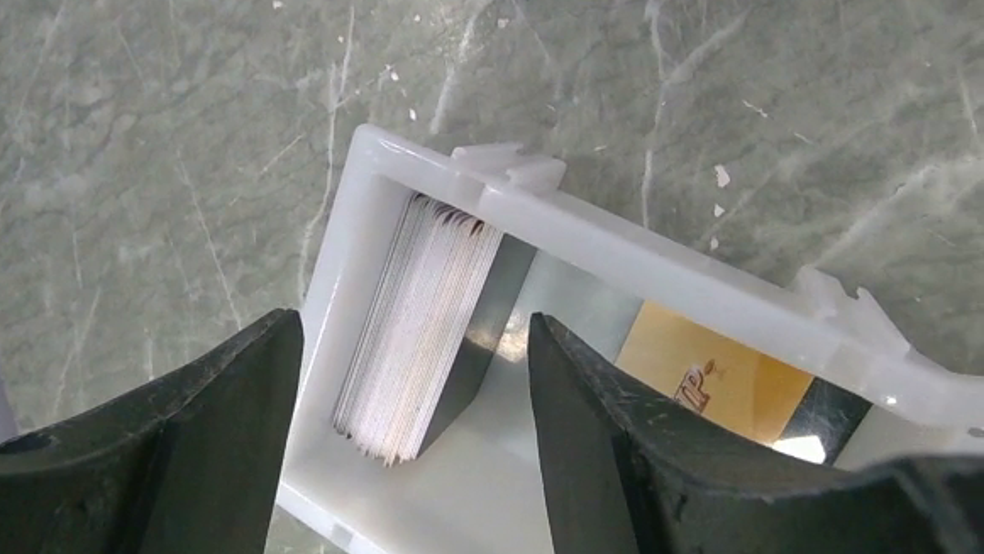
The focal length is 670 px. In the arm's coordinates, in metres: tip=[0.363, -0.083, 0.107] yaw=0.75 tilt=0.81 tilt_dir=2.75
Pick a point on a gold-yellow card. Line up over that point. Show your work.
Gold-yellow card: pixel (696, 370)
Where the gripper would land: (556, 262)
Gap right in the image ≈ 0.049 m
Gap up in the image ≈ -0.029 m
Image right, in the arm's axes = (cos(yaw), sin(yaw)) = (cos(0.75), sin(0.75)) = (0.732, 0.682)
Image up, in the arm's axes = (-sin(yaw), cos(yaw)) = (-0.682, 0.732)
Move = gap right × image right + gap up × image up = 0.049 × (0.732, 0.682) + (-0.029) × (-0.682, 0.732) = (0.056, 0.012) m
Goal = tip + move = (0.363, -0.083) + (0.056, 0.012) = (0.419, -0.071) m
Length of the move = √(0.056² + 0.012²) = 0.057 m
Already lined up (within 0.02 m)? 0.057 ≥ 0.02, so no
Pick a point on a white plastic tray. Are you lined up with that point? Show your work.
White plastic tray: pixel (663, 260)
Where the gripper would land: (556, 262)
Gap right in the image ≈ 0.045 m
Gap up in the image ≈ 0.017 m
Image right, in the arm's axes = (cos(yaw), sin(yaw)) = (cos(0.75), sin(0.75)) = (0.732, 0.682)
Image up, in the arm's axes = (-sin(yaw), cos(yaw)) = (-0.682, 0.732)
Move = gap right × image right + gap up × image up = 0.045 × (0.732, 0.682) + 0.017 × (-0.682, 0.732) = (0.021, 0.043) m
Goal = tip + move = (0.363, -0.083) + (0.021, 0.043) = (0.384, -0.040) m
Length of the move = √(0.021² + 0.043²) = 0.048 m
Lined up (within 0.02 m)? 0.048 ≥ 0.02, so no
